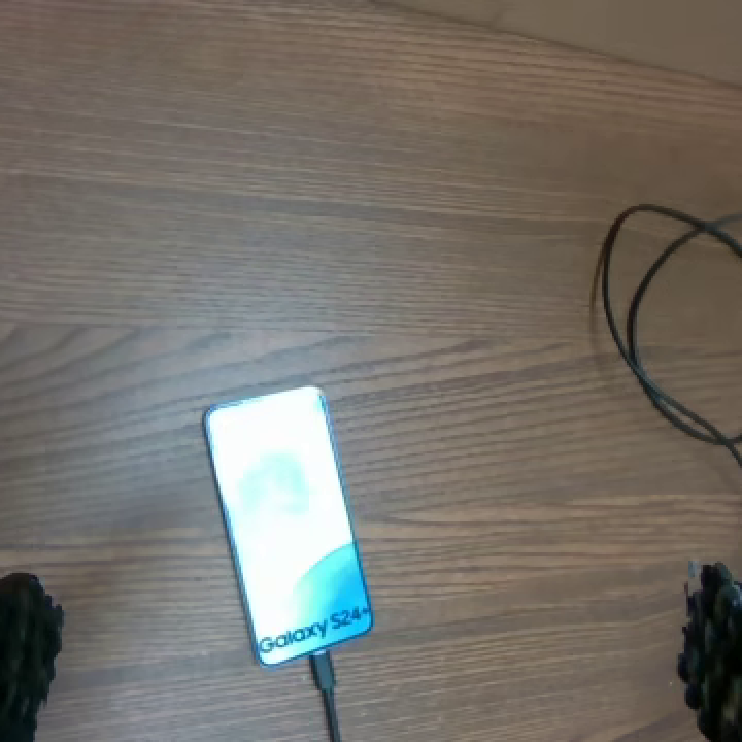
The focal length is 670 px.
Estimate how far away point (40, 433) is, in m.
0.374
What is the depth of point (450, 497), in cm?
46.2
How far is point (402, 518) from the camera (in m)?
0.447
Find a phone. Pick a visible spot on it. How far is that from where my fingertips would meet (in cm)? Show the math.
Where the fingertips would meet: pixel (370, 609), depth ≈ 9.5 cm
Phone: pixel (266, 431), depth ≈ 41.2 cm
Forward = object depth − fingertip depth = 41.2 − 9.5 = 31.7 cm
Right of the fingertips ≈ -6.7 cm
Down from the fingertips ≈ 0.3 cm
Straight-line distance = √(forward² + right² + down²) = √(31.7² + (-6.7)² + 0.3²) = 32.4 cm
